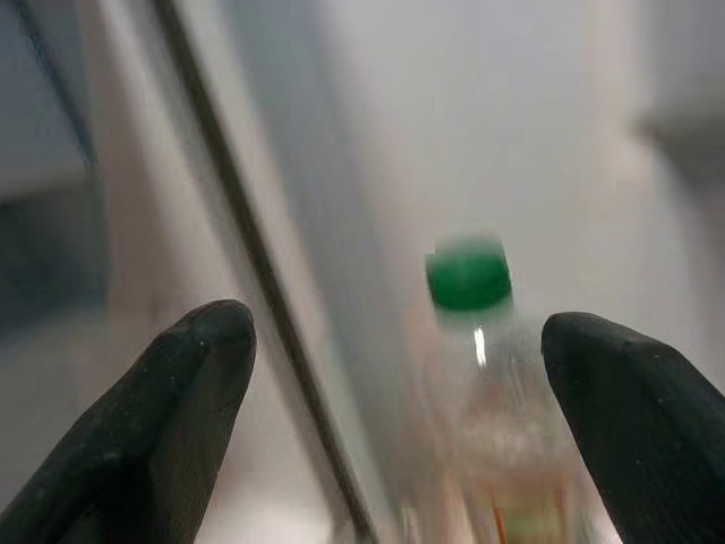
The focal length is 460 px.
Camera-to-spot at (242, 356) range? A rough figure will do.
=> Roughly 89 mm
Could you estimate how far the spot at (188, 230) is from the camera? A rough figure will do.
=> Roughly 253 mm
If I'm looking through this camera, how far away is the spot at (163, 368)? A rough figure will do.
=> Roughly 68 mm
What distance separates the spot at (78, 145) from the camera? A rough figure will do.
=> Roughly 269 mm
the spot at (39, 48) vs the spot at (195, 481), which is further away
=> The spot at (39, 48)
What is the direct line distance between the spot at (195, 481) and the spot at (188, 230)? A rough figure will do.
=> Roughly 202 mm
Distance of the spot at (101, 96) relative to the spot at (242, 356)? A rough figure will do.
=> Roughly 217 mm
